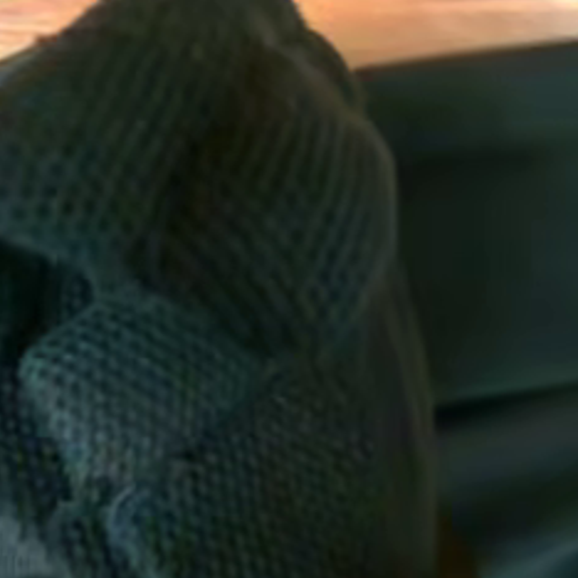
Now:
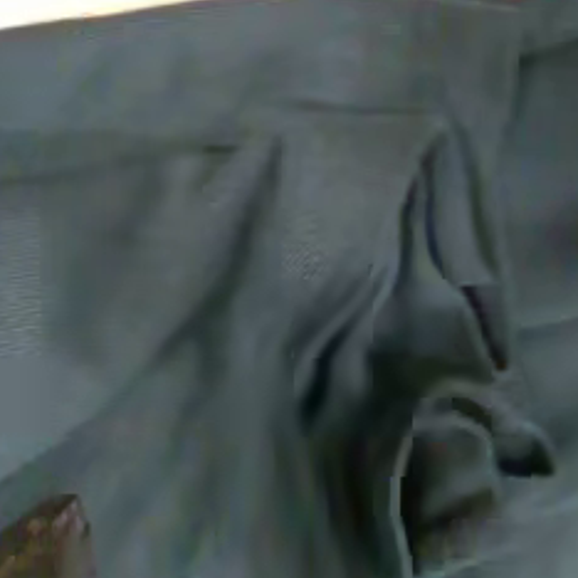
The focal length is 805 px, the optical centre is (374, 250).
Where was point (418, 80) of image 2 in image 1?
[570, 133]
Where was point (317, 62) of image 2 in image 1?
[483, 115]
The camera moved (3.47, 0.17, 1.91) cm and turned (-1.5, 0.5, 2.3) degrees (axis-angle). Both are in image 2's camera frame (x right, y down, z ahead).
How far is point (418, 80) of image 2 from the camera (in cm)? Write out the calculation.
Same point in image 1: (570, 133)
Lens distortion: small
Corrected for the turn = (570, 133) rotated by (1.5, -0.5, -2.3) degrees = (558, 104)
Disparity in x = 558 - 418 = 140 px
Pixels from centre = 558 - 374 = 184 px
Depth = (focal length × move right - pixels from centre × move ahead) / disparity = (805 × 3.47 - 184 × 1.91) / 140 = (2793.35 - 351.44) / 140 = 2441.91 / 140 = 17.4 cm
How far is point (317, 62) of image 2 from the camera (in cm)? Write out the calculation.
Same point in image 1: (483, 115)
Lens distortion: small
Corrected for the turn = (483, 115) rotated by (1.5, -0.5, -2.3) degrees = (470, 89)
Disparity in x = 470 - 317 = 153 px
Pixels from centre = 470 - 374 = 96 px
Depth = (focal length × move right - pixels from centre × move ahead) / disparity = (805 × 3.47 - 96 × 1.91) / 153 = (2793.35 - 183.36) / 153 = 2609.99 / 153 = 17.1 cm
